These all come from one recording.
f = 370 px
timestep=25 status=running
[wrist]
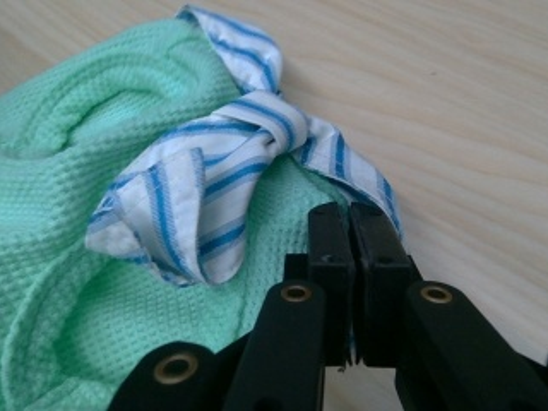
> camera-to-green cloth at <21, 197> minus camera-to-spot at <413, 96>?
Approx. -5.0 centimeters
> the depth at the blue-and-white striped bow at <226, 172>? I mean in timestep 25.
Approx. 9.7 centimeters
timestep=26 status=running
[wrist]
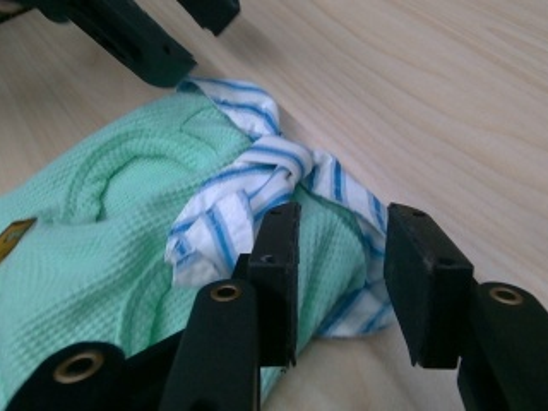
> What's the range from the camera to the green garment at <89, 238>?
Approx. 14.1 centimeters
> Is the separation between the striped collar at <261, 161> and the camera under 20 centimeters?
Yes
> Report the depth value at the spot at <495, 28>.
Approx. 19.5 centimeters
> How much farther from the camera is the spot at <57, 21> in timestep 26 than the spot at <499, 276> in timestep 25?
2.8 centimeters
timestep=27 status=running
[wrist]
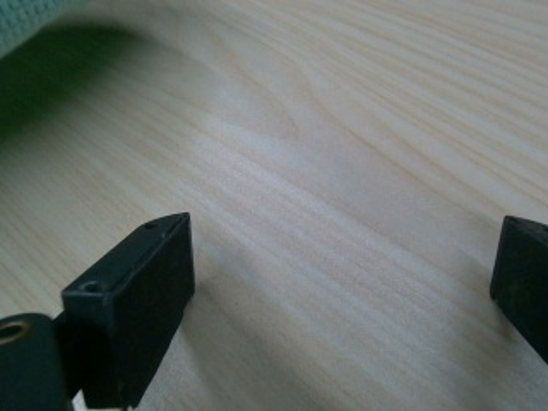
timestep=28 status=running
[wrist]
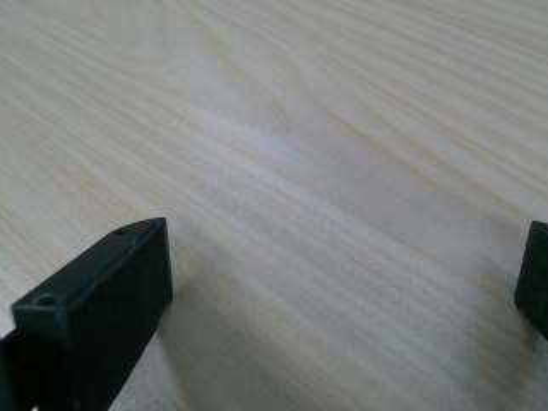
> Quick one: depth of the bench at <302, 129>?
Approx. 12.3 centimeters
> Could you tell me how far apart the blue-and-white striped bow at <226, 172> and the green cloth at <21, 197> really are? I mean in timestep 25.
Approx. 5.5 centimeters
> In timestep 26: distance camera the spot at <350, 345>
Approx. 13.2 centimeters
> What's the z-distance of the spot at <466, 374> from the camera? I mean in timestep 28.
Approx. 8.5 centimeters
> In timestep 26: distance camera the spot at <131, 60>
Approx. 14.9 centimeters
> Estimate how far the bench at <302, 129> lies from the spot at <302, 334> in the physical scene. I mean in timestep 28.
Approx. 6.5 centimeters
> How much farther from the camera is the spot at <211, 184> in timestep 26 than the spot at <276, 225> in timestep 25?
3.7 centimeters
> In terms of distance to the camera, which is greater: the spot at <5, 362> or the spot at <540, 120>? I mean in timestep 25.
The spot at <540, 120>
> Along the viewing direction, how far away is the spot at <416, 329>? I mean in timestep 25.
Approx. 6.2 centimeters
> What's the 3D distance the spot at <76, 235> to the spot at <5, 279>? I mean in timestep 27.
Approx. 2.1 centimeters
